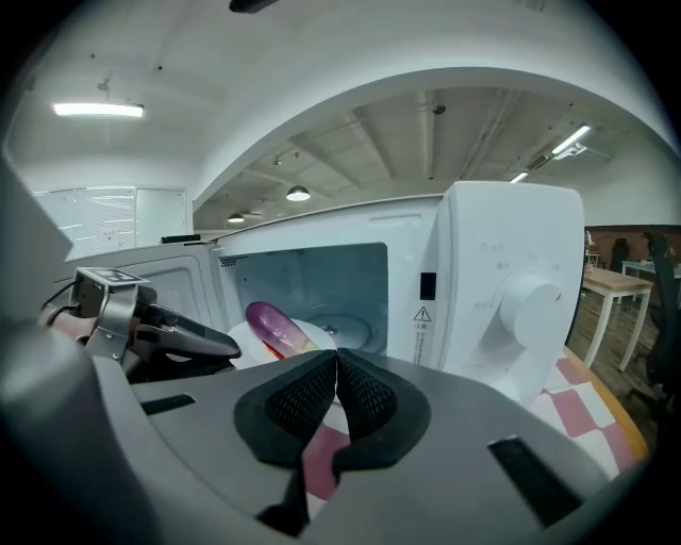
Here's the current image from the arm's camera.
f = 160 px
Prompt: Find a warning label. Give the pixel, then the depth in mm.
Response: column 422, row 316, 121 millimeters

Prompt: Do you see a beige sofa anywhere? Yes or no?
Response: no

